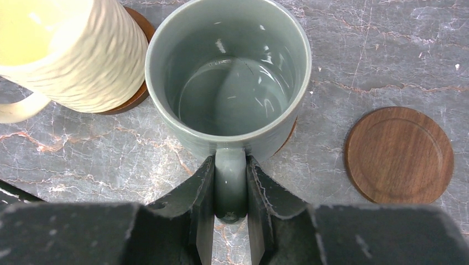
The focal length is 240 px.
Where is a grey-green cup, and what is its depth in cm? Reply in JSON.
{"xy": [230, 83], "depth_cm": 18.2}
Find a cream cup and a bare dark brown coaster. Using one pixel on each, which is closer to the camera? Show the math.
Cream cup: at (72, 49), depth ≈ 14.1 cm
Bare dark brown coaster: at (399, 154), depth ≈ 20.5 cm
Compare the depths: 14.1 < 20.5
Closer to the camera: cream cup
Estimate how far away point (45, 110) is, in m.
0.24
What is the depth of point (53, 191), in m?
0.23
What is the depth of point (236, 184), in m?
0.12
